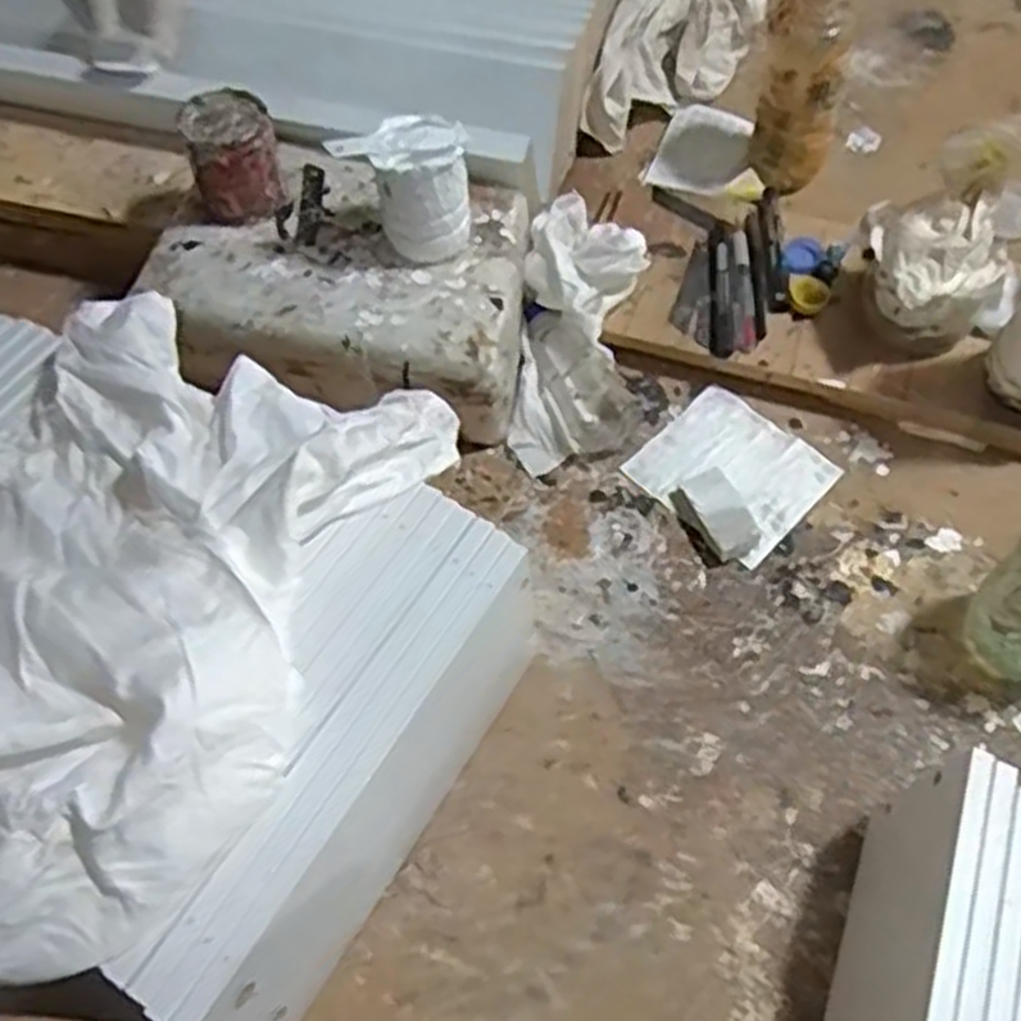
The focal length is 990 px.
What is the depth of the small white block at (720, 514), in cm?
72.8
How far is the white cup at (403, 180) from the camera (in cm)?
70.8
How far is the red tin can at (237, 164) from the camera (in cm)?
73.5
